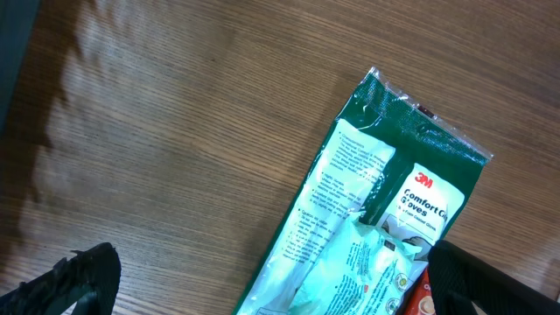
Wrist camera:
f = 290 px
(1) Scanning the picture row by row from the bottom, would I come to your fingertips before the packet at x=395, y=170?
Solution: Yes.
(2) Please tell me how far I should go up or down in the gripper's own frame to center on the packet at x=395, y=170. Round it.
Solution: Move the gripper 4 cm down.
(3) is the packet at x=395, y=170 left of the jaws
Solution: No.
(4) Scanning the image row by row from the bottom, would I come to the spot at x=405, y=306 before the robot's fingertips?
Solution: Yes.
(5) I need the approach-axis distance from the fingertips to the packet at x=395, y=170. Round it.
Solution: About 13 cm, forward only.
